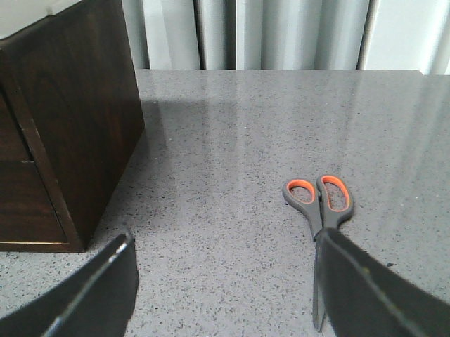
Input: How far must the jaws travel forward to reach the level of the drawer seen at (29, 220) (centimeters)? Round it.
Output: Approx. 18 centimeters
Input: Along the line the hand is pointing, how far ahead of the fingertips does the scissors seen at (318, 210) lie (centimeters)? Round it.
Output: Approx. 23 centimeters
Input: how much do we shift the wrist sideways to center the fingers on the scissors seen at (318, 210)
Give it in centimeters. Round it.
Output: Right by 10 centimeters
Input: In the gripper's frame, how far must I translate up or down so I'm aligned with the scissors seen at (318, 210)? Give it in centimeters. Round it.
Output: Down by 11 centimeters
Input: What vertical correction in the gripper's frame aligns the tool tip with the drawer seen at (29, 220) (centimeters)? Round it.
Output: Down by 9 centimeters
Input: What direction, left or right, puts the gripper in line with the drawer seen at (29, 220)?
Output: Left
